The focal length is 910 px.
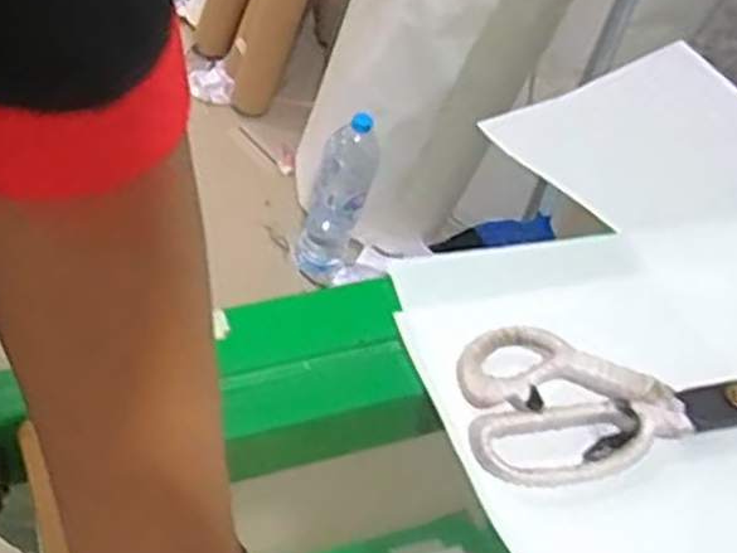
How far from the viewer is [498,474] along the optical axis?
1.392 feet

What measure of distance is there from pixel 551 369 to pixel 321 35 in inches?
66.09

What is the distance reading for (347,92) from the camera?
159.2 centimetres

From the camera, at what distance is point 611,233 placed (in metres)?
0.556

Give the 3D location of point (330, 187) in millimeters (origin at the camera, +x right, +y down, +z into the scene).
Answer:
(-66, -143, 1474)

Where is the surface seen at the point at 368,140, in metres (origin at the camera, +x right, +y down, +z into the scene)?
(-0.006, -0.214, 1.462)

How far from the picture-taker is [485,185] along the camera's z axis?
1417 mm

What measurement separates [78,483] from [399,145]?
50.30 inches

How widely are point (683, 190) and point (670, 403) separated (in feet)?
0.636

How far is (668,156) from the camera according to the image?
0.647m

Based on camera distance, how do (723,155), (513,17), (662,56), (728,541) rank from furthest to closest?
(513,17)
(662,56)
(723,155)
(728,541)

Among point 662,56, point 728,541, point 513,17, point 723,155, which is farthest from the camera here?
point 513,17

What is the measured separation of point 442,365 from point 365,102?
1.138 meters

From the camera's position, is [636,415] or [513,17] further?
[513,17]

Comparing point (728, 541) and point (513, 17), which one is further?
point (513, 17)

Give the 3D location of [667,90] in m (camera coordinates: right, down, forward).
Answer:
(0.202, -0.129, 0.683)

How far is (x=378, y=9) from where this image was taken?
149.1cm

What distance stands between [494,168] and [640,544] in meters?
1.014

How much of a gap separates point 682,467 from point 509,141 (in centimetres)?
25.6

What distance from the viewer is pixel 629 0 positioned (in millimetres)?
1194

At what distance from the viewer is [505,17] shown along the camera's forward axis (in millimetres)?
1373

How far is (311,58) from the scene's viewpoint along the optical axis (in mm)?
2035

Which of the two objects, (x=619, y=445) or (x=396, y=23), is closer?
(x=619, y=445)
